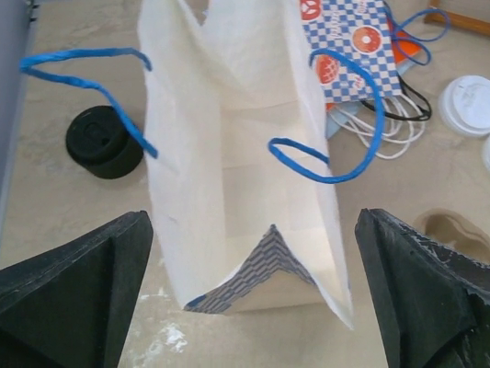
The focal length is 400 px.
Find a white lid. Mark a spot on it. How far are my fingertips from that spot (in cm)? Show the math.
Where the fingertips would meet: pixel (256, 218), depth ≈ 14.8 cm
White lid: pixel (478, 101), depth ≈ 55.2 cm
Ahead = object depth − fingertip depth = 55.2 − 14.8 = 40.4 cm
Right of the fingertips ≈ 29.1 cm
Down from the fingertips ≈ -9.4 cm
Distance = √(ahead² + right² + down²) = √(40.4² + 29.1² + (-9.4)²) = 50.7 cm
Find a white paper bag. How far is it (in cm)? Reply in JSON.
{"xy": [245, 218], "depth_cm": 50.6}
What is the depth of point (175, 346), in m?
0.467
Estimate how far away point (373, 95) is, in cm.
55.5
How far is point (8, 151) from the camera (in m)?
0.600
